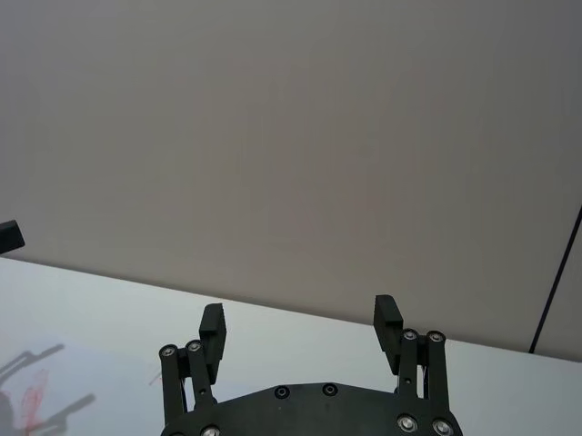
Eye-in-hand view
[request] which is deeper the spot at pixel (328,400) or the spot at pixel (365,311)
[reply] the spot at pixel (365,311)
[request] The spot at pixel (526,193) to the spot at pixel (41,135), how far (millimeters)?
[reply] approximately 561 millimetres
[request] I want to know how far the spot at pixel (519,230) is from the camera. I need it in millimeters.
[reply] approximately 362 millimetres
[request] Let me know whether the spot at pixel (93,414) is farther from the camera than 200 millimetres.
[reply] yes
[request] What's nearer the camera in this picture, the spot at pixel (120,199) or the spot at pixel (526,193)?
[reply] the spot at pixel (526,193)
[request] What's the 3D distance the spot at pixel (120,199) to the spot at pixel (519,230) (millimeters)?
[reply] approximately 466 millimetres
[request] Not the pixel distance, the real one: how far is the spot at pixel (93,414) from the spot at pixel (365,311) (millimeters)?
[reply] approximately 304 millimetres
